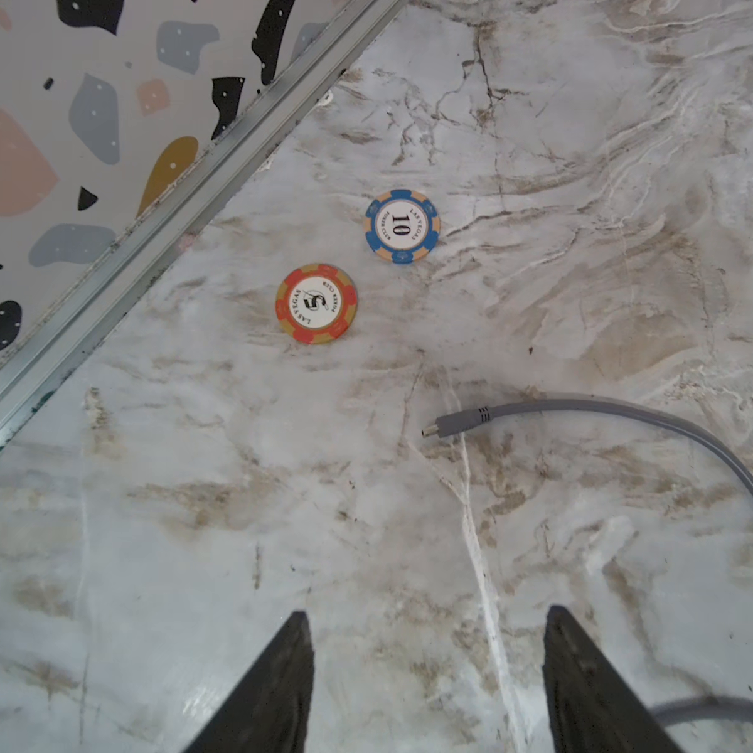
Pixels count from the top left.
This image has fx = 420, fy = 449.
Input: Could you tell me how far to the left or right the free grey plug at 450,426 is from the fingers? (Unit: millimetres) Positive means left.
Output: -11
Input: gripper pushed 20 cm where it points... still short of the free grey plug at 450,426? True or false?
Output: False
